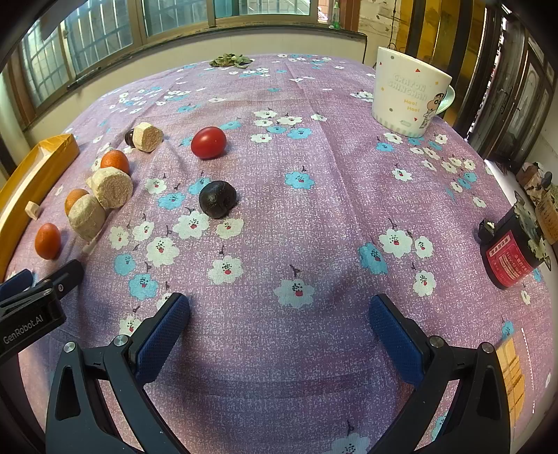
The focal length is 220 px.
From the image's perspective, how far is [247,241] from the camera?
132mm

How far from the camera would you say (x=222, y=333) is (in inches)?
3.96

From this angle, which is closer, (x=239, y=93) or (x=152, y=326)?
(x=152, y=326)

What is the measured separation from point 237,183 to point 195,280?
8.2 cm

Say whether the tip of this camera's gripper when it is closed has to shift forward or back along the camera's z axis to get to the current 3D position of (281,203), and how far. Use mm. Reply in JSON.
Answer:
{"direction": "forward", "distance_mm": 20}

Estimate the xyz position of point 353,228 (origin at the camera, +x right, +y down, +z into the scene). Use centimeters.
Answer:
(5.1, -0.3, 13.6)

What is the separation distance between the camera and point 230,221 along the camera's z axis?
141 mm

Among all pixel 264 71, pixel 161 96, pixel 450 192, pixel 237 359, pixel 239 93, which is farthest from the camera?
pixel 264 71

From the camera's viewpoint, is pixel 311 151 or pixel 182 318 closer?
pixel 182 318

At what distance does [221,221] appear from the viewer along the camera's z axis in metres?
0.142

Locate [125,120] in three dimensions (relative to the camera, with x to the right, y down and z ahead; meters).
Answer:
(-0.266, -0.197, 0.265)

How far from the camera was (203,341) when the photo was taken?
0.098 metres

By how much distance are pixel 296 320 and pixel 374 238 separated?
0.243ft

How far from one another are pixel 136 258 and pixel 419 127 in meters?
0.321

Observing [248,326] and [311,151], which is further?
[311,151]

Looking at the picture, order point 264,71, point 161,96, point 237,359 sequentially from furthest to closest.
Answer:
1. point 264,71
2. point 161,96
3. point 237,359

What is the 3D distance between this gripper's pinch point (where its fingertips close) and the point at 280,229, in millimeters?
39

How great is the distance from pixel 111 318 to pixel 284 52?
135.2 cm

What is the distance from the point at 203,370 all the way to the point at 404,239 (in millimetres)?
149

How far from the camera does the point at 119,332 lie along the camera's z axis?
0.311 feet

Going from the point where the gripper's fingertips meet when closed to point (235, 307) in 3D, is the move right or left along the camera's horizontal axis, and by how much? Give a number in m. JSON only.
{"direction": "left", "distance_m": 0.023}

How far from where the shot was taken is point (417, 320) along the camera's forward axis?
10.0 cm

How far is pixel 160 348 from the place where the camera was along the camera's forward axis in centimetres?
7.1

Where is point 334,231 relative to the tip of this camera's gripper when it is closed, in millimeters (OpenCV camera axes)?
(36, -38, 7)

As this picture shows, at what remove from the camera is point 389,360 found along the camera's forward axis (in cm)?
8.8

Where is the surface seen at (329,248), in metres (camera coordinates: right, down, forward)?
(0.032, 0.009, 0.129)

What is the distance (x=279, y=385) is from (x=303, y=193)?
0.125m
